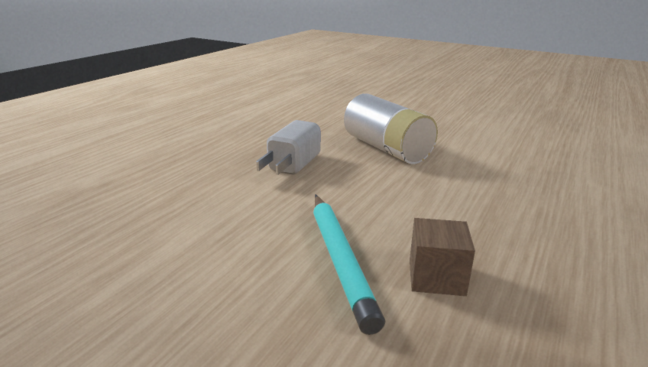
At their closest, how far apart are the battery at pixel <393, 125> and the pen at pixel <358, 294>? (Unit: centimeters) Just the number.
7.1
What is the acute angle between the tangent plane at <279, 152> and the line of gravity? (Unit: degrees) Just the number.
0
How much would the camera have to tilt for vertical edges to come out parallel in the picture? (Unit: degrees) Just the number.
26
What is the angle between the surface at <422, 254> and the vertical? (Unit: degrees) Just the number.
0
